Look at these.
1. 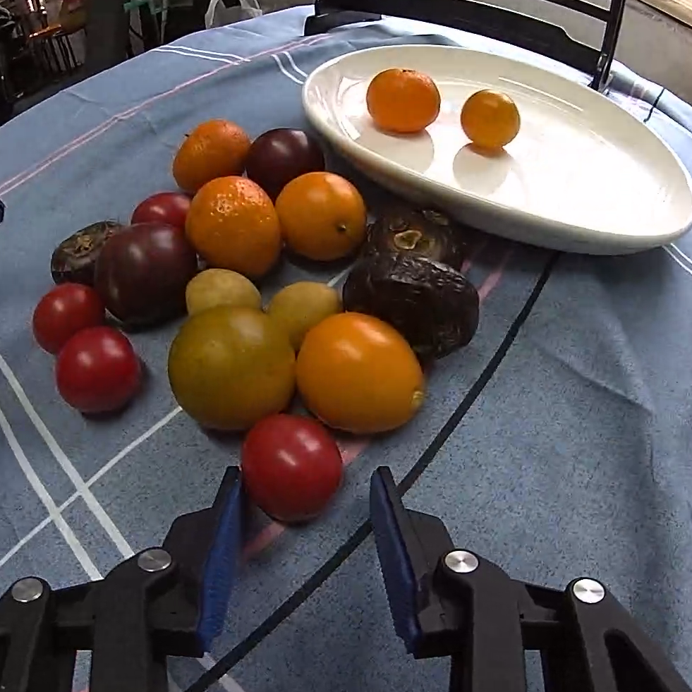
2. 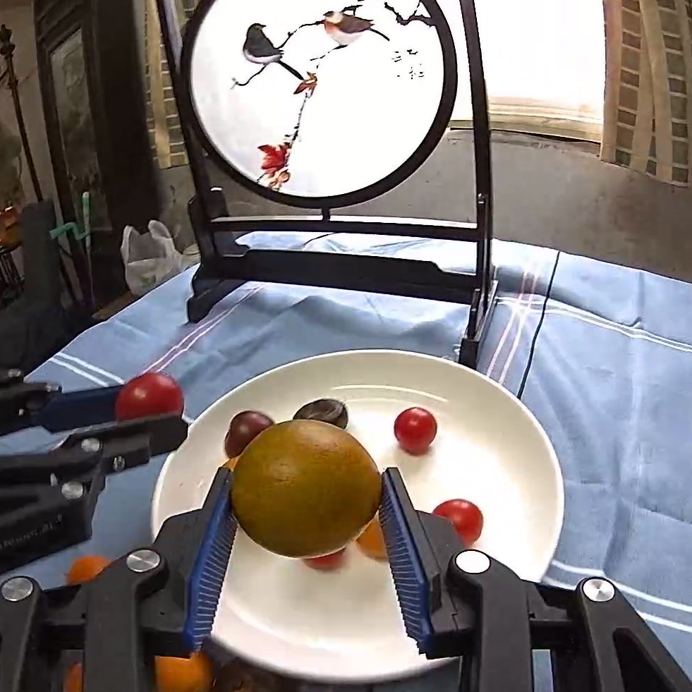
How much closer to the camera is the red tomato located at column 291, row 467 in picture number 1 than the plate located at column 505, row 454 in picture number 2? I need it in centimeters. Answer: 16.1 cm
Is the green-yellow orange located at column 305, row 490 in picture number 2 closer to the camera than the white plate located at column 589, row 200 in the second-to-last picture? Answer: yes
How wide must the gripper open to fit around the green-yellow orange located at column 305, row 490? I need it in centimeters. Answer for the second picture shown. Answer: 3.8 cm
